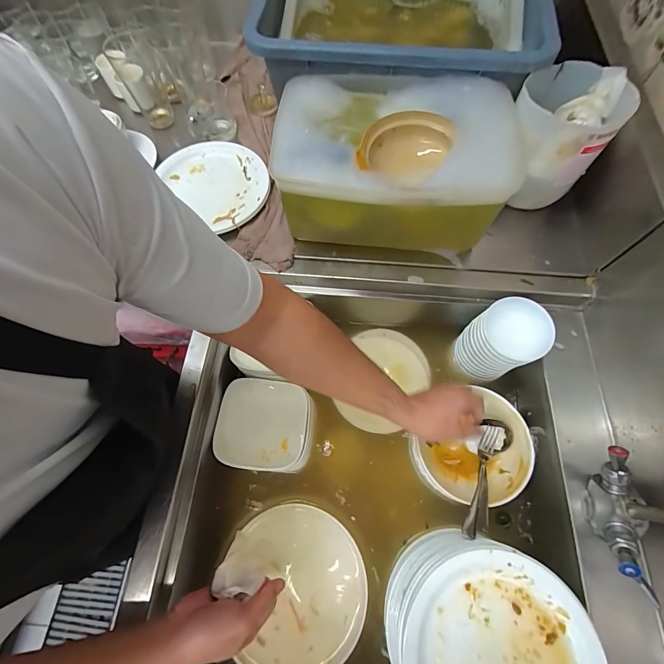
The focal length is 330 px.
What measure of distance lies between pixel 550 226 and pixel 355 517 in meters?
0.633

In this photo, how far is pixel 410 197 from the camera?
467mm

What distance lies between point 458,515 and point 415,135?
634mm

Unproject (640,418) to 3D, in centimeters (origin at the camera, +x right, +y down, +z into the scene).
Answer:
(45.6, 12.8, 49.2)

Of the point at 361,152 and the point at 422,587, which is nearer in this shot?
the point at 422,587

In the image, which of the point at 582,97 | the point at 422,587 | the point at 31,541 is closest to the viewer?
the point at 31,541

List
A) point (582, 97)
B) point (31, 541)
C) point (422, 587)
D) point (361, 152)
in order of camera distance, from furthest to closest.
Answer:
point (582, 97), point (361, 152), point (422, 587), point (31, 541)

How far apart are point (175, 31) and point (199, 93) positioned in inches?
4.23

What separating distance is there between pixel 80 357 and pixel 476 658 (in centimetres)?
53.1

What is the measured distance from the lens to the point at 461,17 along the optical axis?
67.0 cm

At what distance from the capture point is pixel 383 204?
0.486 meters

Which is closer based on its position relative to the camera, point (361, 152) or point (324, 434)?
point (361, 152)

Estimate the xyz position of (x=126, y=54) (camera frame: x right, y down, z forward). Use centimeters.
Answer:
(-44.4, -60.1, 72.1)

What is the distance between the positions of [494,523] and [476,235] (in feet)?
1.596

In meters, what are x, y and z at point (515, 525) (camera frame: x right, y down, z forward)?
(0.304, 0.321, 0.552)

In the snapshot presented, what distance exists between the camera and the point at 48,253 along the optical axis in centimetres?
17.1

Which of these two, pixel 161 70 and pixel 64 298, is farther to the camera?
pixel 161 70

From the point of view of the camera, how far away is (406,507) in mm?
572

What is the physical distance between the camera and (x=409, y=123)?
21.02 inches

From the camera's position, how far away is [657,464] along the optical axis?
445mm

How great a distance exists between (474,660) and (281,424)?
39.6 cm

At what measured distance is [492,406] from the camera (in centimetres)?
58.0

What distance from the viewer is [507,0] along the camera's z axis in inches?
26.02
